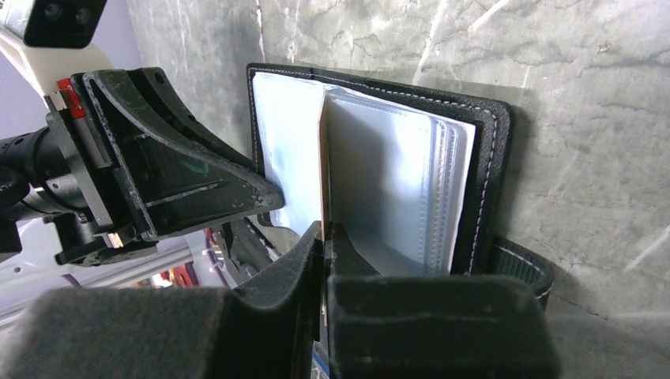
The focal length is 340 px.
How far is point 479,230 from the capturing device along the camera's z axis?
10.0 cm

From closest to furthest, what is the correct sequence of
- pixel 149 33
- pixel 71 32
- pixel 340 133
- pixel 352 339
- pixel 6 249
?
pixel 352 339, pixel 340 133, pixel 71 32, pixel 6 249, pixel 149 33

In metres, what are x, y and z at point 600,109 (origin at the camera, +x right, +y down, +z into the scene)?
(0.057, -0.017, 0.075)

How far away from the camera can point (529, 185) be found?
0.09 m

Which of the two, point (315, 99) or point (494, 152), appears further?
point (315, 99)

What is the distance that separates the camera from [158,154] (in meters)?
0.20

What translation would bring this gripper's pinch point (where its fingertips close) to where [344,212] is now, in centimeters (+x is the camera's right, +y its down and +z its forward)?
(0.7, -0.8, 0.4)

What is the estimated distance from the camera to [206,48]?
0.934 feet

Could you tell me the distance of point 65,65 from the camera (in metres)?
0.19

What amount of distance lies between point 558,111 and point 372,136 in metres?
0.06

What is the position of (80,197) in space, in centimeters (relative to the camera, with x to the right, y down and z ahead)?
(-16.1, 0.6, 20.9)

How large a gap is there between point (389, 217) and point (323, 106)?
5.1cm

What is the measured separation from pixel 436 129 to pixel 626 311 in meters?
0.07

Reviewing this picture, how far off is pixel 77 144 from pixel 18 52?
0.168 feet

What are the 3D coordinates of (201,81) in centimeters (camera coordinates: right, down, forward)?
(-13.1, -10.0, 32.2)

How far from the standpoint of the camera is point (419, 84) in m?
0.11

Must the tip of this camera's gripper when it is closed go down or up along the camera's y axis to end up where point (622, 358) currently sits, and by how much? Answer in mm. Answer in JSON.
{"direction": "down", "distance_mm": 25}

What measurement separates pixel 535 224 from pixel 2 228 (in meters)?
0.32

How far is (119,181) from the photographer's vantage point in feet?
0.64

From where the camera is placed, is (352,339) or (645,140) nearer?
(352,339)

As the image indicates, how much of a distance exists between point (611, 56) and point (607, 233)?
0.04m

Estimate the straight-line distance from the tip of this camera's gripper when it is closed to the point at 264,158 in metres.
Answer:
0.09

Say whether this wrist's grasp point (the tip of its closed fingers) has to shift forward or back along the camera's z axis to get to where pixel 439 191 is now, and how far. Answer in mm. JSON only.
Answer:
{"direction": "back", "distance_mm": 42}

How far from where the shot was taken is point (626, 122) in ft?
0.24

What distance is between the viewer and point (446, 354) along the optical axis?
0.03 m

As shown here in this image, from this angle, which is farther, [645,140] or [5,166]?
[5,166]

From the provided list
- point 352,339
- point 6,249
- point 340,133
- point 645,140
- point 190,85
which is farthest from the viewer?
point 190,85
